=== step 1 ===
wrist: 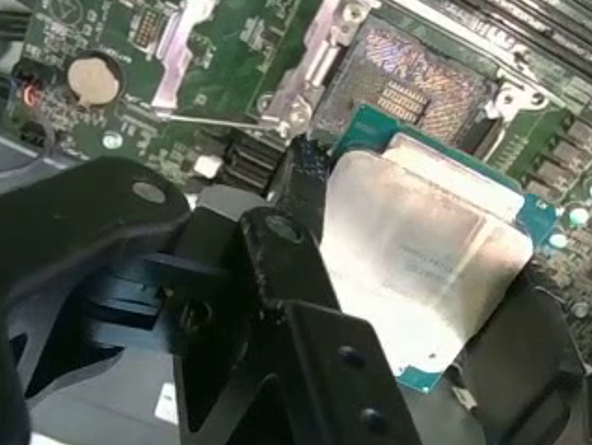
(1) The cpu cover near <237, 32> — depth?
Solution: about 295 millimetres
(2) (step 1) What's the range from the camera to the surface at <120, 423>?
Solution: about 232 millimetres
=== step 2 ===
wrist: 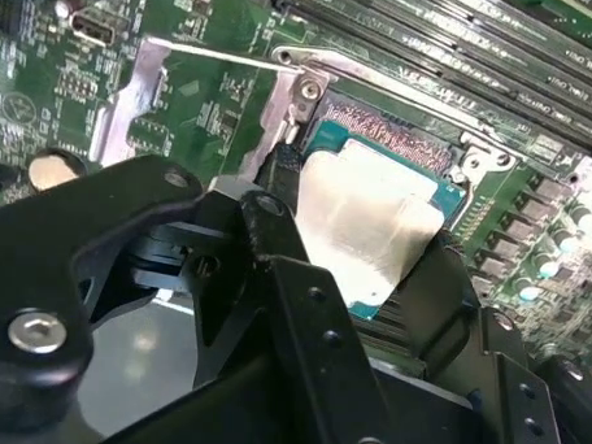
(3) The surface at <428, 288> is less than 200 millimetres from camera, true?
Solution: yep
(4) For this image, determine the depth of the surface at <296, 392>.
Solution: about 68 millimetres
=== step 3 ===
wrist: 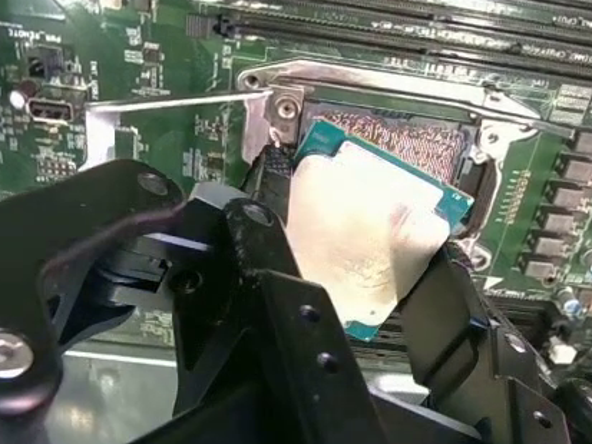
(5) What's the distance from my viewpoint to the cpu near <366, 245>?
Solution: about 144 millimetres
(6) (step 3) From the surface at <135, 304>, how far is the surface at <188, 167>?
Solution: about 108 millimetres
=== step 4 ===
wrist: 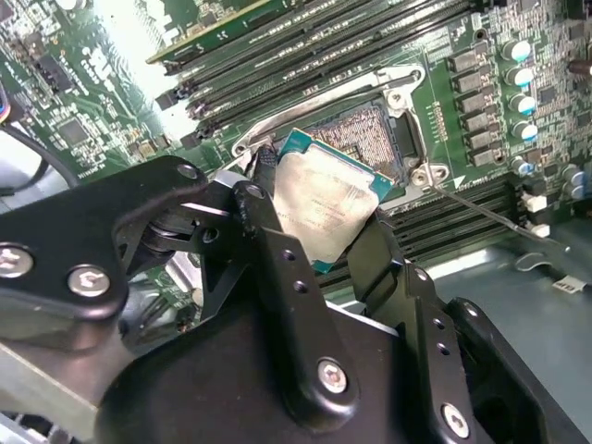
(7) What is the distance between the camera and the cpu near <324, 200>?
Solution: about 141 millimetres
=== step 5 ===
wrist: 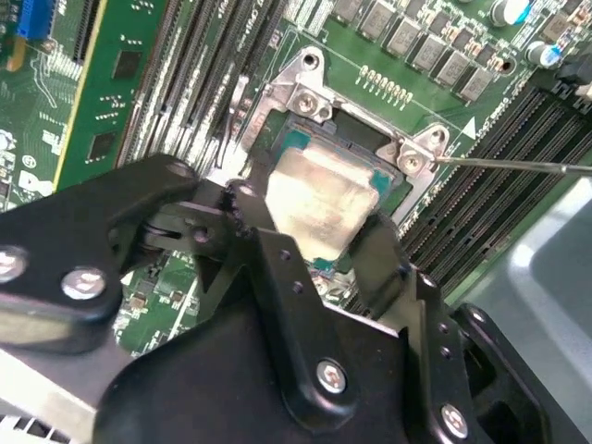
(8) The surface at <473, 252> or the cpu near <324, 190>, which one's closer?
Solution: the cpu near <324, 190>
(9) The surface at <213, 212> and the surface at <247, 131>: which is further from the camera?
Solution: the surface at <247, 131>
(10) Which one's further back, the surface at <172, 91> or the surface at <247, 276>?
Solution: the surface at <172, 91>
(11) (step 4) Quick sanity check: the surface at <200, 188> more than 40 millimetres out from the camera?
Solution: yep
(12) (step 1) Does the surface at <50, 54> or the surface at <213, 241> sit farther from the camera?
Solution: the surface at <50, 54>
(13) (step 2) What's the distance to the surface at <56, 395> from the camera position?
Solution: about 59 millimetres
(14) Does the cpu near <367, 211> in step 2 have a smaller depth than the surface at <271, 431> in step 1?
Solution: nope
